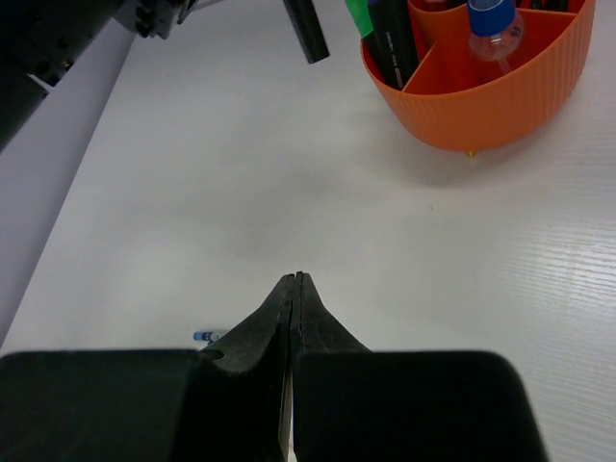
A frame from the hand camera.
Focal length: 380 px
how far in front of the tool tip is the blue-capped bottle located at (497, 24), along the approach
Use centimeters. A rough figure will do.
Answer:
Ignoring sideways offset, the blue-capped bottle located at (497, 24) is ahead of the fingertips along the gripper's axis by 15 cm.
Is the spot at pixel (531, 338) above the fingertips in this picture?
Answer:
No.
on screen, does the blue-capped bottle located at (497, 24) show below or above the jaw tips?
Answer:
The blue-capped bottle located at (497, 24) appears above the jaw tips in the image.
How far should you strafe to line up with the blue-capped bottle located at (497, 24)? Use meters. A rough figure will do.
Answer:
The lateral move that lines the hand up with the blue-capped bottle located at (497, 24) is 0.11 m right.
